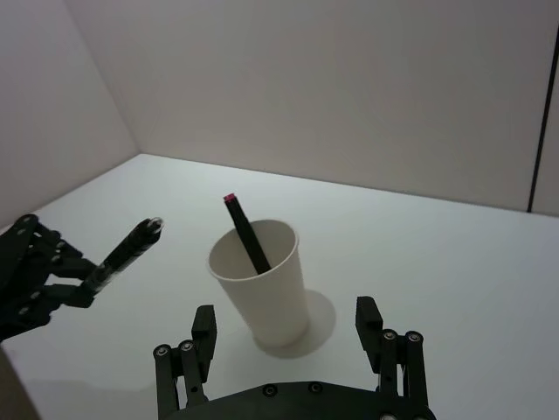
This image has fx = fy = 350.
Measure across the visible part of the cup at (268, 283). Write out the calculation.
Actual span ≈ 7.5 cm
Edge pixels: (223, 290), (302, 278)
Span in the image = √((302 − 223)² + (290 − 278)²) = 80 px
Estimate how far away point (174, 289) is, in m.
0.494
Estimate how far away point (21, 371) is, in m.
0.442
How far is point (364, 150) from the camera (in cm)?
53.7
